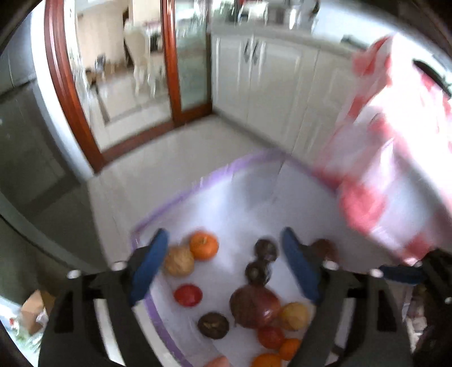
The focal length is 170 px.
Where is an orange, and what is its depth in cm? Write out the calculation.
Position in the image: (203, 245)
Opposite edges: (189, 247), (218, 242)
Size in pixels = √((218 - 189)² + (247 - 242)²) = 29 px
Real size ≈ 4.2 cm
Depth = focal length · real size / size in pixels = 170 · 4.2 / 29 = 24.6 cm
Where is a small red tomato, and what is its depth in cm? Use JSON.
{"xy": [188, 295], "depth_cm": 18.8}
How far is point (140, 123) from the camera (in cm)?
140.8
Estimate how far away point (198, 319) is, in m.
0.186
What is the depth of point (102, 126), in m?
1.425
